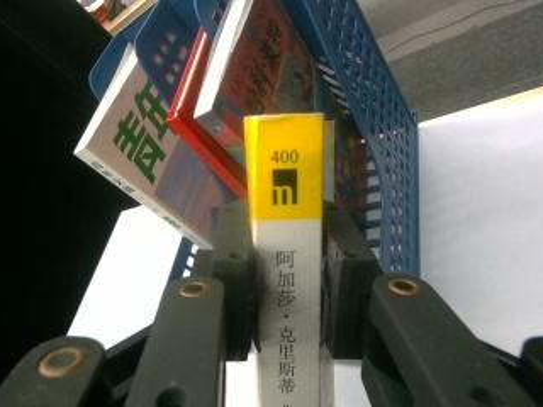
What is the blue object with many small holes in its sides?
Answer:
It is a plastic basket or rack.
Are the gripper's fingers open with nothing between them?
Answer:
No, they hold something.
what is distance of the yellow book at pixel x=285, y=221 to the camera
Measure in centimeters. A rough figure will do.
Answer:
8
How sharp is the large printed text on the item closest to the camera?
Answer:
It is slightly soft but still readable.
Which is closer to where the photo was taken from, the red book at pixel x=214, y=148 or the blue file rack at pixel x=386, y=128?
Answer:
red book
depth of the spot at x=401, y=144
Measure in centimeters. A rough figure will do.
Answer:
38
